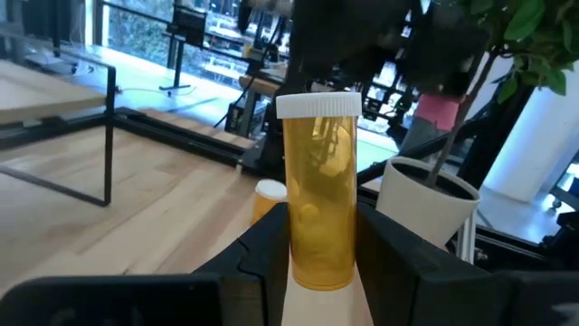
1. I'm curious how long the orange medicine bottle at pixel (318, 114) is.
2.5 inches
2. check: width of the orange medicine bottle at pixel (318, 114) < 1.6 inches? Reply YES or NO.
YES
